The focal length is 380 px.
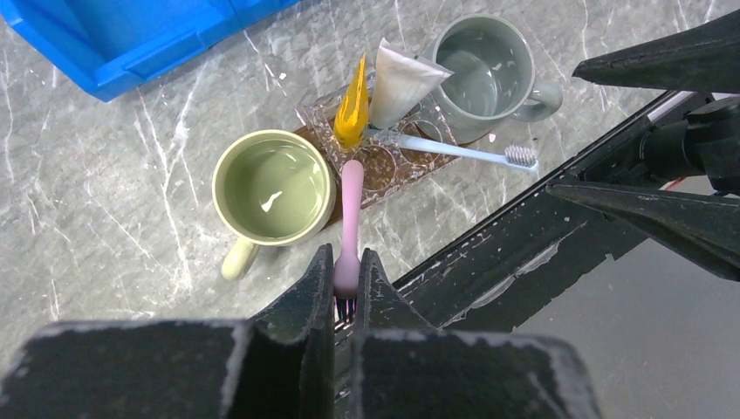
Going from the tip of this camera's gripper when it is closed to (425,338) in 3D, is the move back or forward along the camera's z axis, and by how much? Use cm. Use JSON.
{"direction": "back", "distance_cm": 11.6}

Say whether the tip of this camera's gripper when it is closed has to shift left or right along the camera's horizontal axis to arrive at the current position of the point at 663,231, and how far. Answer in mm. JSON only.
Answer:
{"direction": "right", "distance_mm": 121}

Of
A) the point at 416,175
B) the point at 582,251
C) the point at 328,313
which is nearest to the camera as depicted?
the point at 328,313

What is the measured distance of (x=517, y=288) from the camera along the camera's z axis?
1.415 feet

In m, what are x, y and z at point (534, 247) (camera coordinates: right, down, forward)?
(0.192, 0.041, 0.437)

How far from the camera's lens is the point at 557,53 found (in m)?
0.444

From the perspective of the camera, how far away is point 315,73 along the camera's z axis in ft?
1.348

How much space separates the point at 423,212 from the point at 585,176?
0.196 meters

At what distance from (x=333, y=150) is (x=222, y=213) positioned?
99mm

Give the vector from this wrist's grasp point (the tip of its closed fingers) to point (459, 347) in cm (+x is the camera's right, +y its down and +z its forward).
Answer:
(1.4, -0.6, -11.7)

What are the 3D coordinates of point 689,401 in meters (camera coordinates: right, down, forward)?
(0.394, 0.232, 0.458)

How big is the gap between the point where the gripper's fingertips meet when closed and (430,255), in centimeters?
28.7

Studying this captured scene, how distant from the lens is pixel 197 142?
39.6 centimetres

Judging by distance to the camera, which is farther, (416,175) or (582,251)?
(582,251)

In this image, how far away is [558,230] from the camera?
0.439 m

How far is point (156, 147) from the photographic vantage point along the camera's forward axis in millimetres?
391

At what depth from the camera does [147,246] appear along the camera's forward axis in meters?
0.390

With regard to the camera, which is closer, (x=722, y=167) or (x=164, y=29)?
(x=722, y=167)

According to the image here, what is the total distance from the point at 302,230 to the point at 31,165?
1.000 ft

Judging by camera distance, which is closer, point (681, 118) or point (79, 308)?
point (79, 308)

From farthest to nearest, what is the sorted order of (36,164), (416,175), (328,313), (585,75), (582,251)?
(582,251) → (36,164) → (416,175) → (585,75) → (328,313)

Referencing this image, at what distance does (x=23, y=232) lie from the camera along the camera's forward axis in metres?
0.376

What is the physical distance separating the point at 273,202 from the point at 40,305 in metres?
0.260

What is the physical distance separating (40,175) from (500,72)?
0.477 m

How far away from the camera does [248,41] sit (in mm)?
403

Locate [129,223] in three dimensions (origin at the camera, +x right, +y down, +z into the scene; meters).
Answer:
(-0.249, 0.012, 0.388)

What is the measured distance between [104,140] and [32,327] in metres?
0.202
